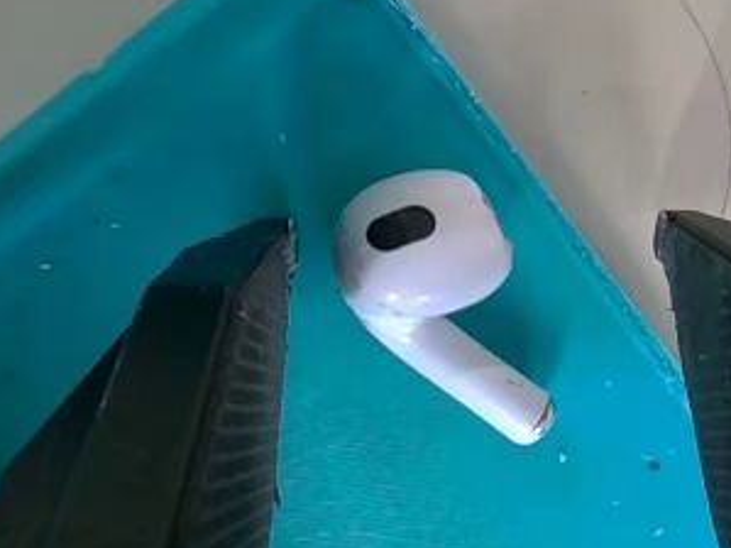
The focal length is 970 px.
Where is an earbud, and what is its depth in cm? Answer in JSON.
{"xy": [421, 240], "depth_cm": 9.5}
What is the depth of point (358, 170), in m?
0.106
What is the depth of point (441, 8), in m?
0.107
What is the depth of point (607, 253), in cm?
11.2
